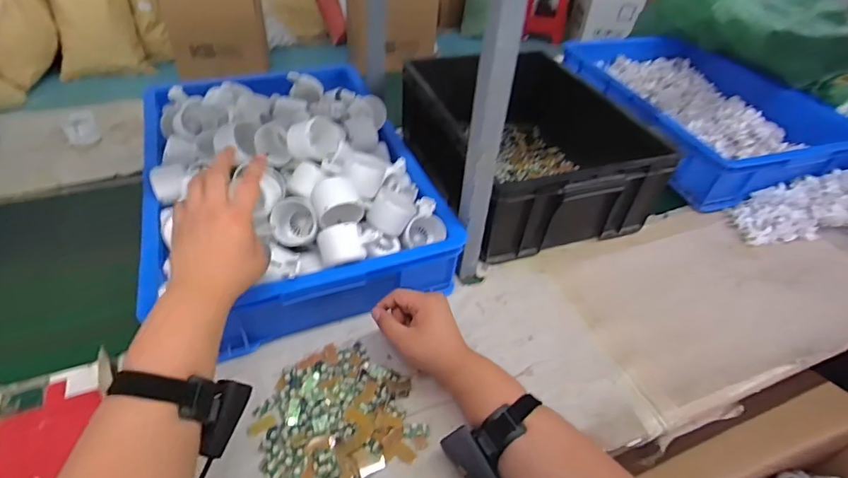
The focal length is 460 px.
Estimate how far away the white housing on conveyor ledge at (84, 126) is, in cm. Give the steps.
Edge pixels: (74, 111), (88, 145)
Physical size ~ 7.6 cm
Size in the image = sqrt((88 - 74)**2 + (145 - 111)**2) = 37 px
Distance = focal length * physical size / size in the image = 460 * 7.6 / 37 = 94.5 cm
